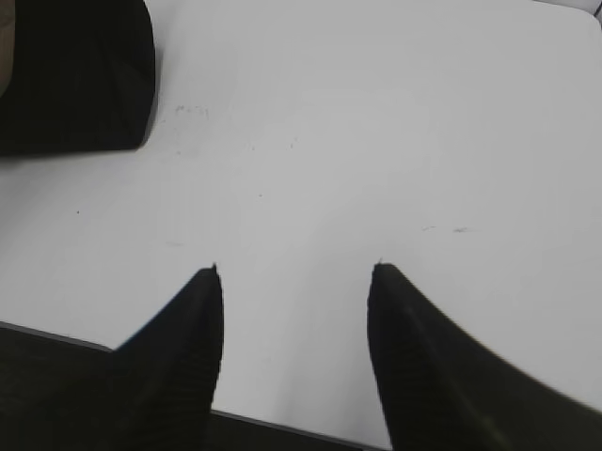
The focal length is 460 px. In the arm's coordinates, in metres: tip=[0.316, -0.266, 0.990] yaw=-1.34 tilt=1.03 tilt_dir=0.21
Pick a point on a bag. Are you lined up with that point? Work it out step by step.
Bag: pixel (74, 74)
Where the gripper would land if lowered vertically: (282, 439)
Offset right in the picture ≈ -0.165 m
Offset up in the picture ≈ 0.250 m
Picture right, in the arm's axes = (cos(yaw), sin(yaw)) = (cos(-1.34), sin(-1.34)) = (0.229, -0.973)
Picture up, in the arm's axes = (-sin(yaw), cos(yaw)) = (0.973, 0.229)
Move = offset right × picture right + offset up × picture up = -0.165 × (0.229, -0.973) + 0.250 × (0.973, 0.229) = (0.205, 0.218) m
Target = tip + move = (0.316, -0.266) + (0.205, 0.218) = (0.521, -0.048) m
Distance to move = √(0.205² + 0.218²) = 0.299 m
Lined up (within 0.02 m)? 0.299 ≥ 0.02, so no
